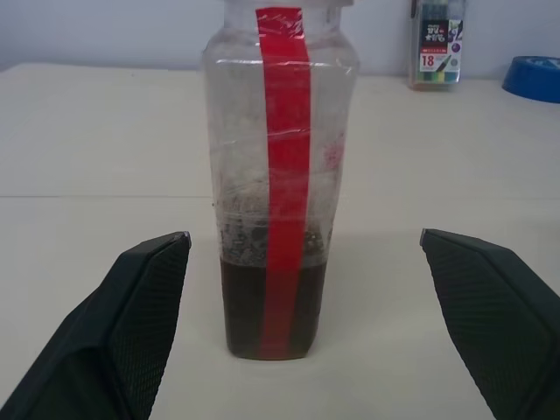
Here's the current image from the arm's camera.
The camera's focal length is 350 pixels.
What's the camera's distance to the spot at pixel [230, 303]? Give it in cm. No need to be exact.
About 15 centimeters

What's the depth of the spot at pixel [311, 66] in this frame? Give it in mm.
About 101 millimeters

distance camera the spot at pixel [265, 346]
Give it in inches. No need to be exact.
About 6 inches

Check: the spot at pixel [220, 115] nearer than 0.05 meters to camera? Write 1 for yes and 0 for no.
0

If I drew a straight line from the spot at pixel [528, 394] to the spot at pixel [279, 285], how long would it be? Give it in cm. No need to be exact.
About 9 centimeters

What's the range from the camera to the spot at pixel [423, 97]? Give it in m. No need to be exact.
About 0.52 meters

